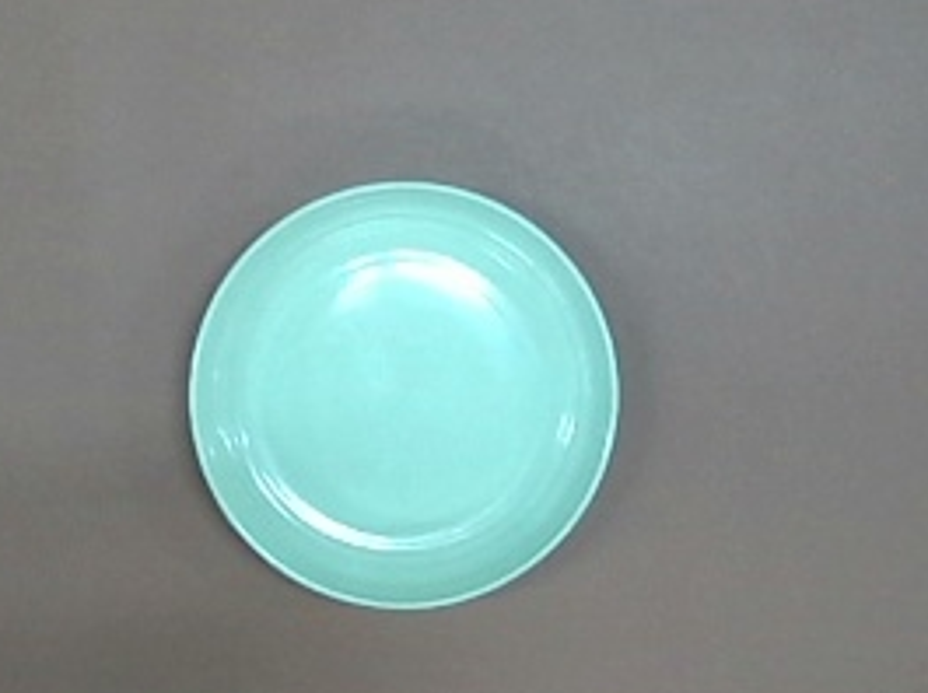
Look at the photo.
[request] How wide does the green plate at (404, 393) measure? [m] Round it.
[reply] 0.20 m or so.
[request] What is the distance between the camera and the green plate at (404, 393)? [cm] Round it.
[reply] I'd estimate 65 cm.
